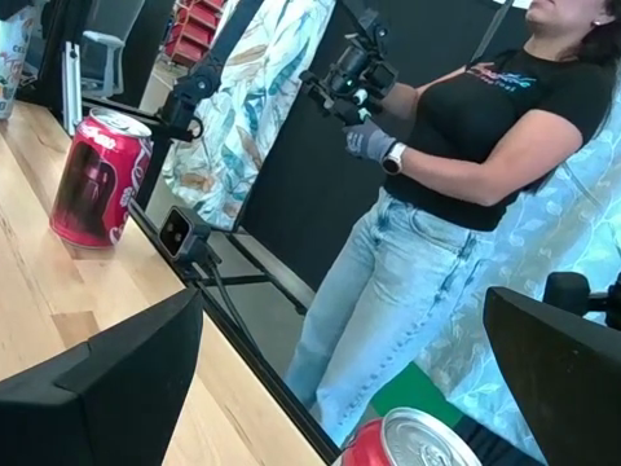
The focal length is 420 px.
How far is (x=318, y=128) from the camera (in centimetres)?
225.3

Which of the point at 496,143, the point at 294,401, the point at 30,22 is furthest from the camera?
the point at 496,143

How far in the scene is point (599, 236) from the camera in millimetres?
887

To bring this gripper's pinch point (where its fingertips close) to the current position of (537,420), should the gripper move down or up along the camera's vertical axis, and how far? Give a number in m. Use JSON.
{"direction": "down", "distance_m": 0.020}

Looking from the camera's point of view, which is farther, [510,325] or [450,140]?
[450,140]

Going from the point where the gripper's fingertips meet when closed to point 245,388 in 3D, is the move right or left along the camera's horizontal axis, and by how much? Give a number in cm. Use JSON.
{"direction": "left", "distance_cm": 6.2}

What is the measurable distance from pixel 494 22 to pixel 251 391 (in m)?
1.904

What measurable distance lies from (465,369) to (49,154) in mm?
1008

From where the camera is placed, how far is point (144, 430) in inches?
2.98

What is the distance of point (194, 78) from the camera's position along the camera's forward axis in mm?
796

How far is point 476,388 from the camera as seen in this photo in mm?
1046

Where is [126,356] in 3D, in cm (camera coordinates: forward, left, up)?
(6.9, 3.1, -2.1)

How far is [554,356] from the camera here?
81mm

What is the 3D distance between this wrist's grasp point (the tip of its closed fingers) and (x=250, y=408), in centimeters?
24.6

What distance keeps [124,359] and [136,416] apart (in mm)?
12

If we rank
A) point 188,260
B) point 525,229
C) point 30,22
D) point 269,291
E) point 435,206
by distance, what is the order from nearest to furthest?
point 188,260 → point 30,22 → point 435,206 → point 525,229 → point 269,291

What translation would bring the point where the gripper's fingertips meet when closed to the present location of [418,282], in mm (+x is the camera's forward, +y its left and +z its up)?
(748, -211, -82)

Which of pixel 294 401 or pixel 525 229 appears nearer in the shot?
pixel 294 401

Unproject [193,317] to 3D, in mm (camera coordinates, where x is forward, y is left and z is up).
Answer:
(98, 27, -20)

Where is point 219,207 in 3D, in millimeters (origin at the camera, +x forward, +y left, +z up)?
(2454, 535, 147)

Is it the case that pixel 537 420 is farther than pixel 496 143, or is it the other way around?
pixel 496 143

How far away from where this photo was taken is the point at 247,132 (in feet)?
7.589

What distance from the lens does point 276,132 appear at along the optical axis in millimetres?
2323

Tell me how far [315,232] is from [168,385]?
2273 mm

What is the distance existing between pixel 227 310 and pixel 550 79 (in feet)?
2.221

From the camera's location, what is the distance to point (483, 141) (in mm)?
756

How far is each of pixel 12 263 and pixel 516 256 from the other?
992 millimetres
